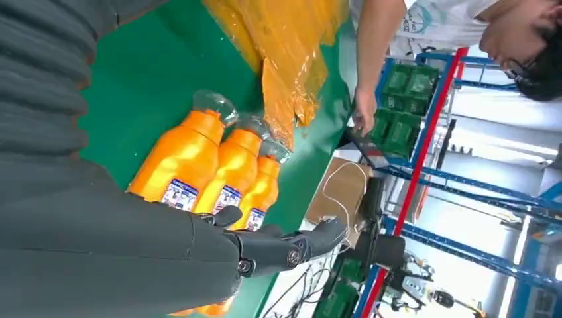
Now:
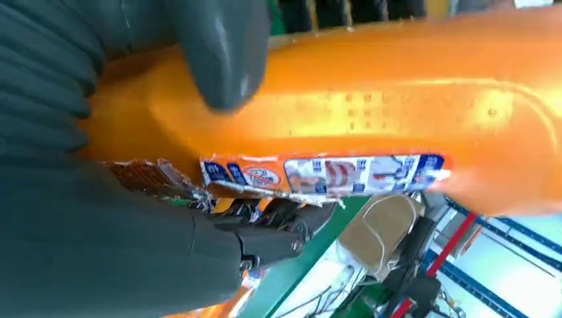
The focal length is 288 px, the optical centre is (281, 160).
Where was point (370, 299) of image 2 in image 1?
[351, 280]
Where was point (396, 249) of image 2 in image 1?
[358, 211]
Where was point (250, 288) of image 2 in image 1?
hidden
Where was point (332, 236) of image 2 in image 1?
[300, 215]
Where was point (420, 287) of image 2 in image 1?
[389, 251]
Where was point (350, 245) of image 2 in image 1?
[318, 219]
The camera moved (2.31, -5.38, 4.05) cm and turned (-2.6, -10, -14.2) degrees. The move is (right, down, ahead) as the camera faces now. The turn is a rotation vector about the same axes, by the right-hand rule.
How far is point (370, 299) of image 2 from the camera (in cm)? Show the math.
Same point in image 1: (351, 280)
Lens distortion: small
Corrected for the turn = (351, 280) rotated by (2.6, 10, 14.2) degrees = (373, 291)
Parallax in y = 291 - 299 = -8 px, too small to triangulate
Estimated depth: about 227.4 cm
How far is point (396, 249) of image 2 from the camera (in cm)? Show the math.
Same point in image 1: (358, 211)
Lens distortion: small
Corrected for the turn = (358, 211) rotated by (2.6, 10, 14.2) degrees = (399, 225)
Parallax in y = 225 - 249 = -24 px
Pixels from centre = 225 - 160 = 65 px
Depth = (focal length * move down - pixels from centre * move ahead) / parallax = (288 * (-5.38) - 65 * 4.05) / (-24) = (-1549.44 - 263.25) / (-24) = -1812.69 / (-24) = 75.5 cm
